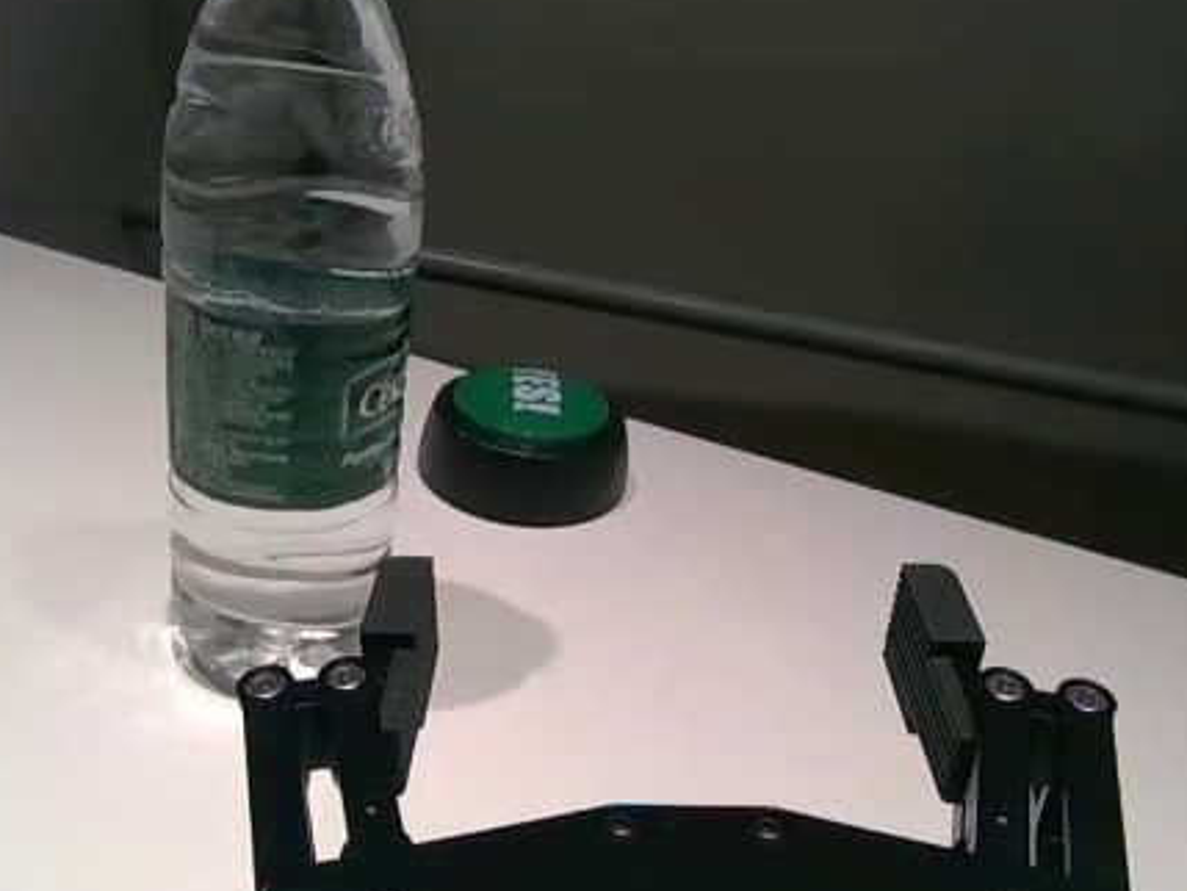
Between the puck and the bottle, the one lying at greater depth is the puck.
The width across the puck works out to eight centimetres.
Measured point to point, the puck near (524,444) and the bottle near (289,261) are seventeen centimetres apart.
